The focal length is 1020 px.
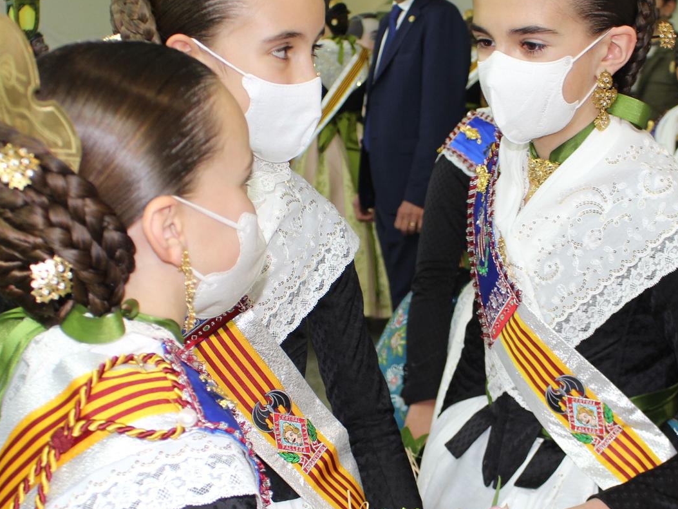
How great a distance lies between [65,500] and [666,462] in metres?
0.71

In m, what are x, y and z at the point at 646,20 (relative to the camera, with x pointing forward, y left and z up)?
(1.37, -0.42, 0.32)

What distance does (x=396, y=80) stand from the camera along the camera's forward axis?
13.4ft

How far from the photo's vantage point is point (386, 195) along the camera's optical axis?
421cm

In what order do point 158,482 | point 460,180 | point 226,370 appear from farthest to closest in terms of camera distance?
point 460,180
point 226,370
point 158,482

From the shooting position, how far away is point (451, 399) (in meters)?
1.57

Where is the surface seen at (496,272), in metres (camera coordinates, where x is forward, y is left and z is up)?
(1.40, -0.22, -0.02)

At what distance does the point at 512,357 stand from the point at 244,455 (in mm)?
588

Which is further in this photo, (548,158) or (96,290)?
(548,158)

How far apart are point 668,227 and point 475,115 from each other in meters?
0.64

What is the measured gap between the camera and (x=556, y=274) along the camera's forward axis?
130cm

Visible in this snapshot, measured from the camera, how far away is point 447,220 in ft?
5.61

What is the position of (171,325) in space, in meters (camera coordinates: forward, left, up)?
(0.89, 0.14, -0.06)

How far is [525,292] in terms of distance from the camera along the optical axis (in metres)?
1.33

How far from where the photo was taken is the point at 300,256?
1267 millimetres

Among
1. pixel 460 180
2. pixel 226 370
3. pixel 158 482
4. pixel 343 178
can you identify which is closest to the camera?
pixel 158 482

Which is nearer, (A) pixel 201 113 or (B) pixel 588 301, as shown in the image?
(A) pixel 201 113

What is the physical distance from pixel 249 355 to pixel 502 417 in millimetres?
382

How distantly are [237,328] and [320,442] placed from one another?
18 centimetres

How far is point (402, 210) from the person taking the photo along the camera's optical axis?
12.7ft

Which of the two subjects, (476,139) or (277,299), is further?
(476,139)

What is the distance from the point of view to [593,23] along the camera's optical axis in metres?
1.30

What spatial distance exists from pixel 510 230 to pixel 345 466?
39cm
